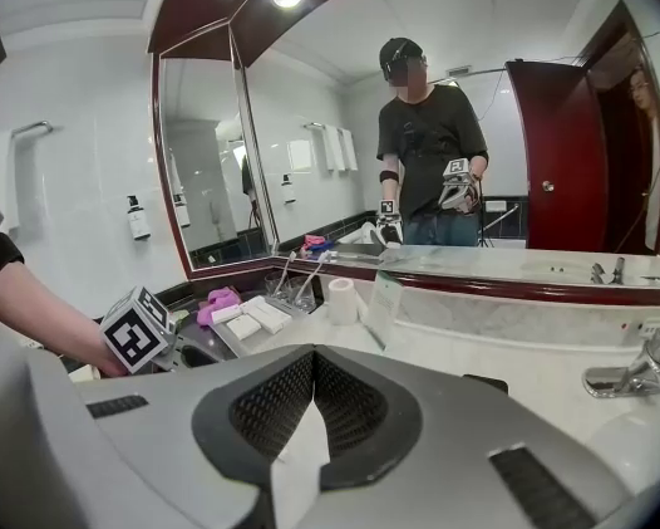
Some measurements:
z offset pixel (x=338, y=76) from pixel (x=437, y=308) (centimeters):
82.9
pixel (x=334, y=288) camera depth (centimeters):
45.1
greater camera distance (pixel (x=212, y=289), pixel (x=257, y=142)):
pixel (x=257, y=142)
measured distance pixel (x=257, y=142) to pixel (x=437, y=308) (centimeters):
110.4
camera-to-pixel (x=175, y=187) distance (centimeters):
61.9
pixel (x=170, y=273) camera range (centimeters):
62.3
